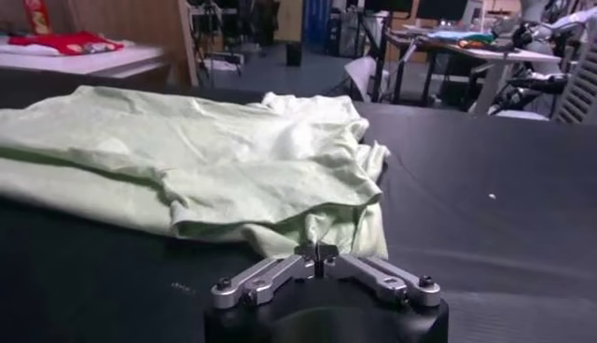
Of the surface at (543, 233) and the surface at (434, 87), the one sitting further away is the surface at (434, 87).
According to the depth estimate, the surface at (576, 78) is 1.090 meters from the camera.
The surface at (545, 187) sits 0.343 meters from the camera.
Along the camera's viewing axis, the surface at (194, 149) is 0.372 meters out.
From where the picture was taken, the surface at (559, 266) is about 0.238 meters away.
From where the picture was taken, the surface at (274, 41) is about 7.104 meters away.
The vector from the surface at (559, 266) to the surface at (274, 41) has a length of 7.618 meters.
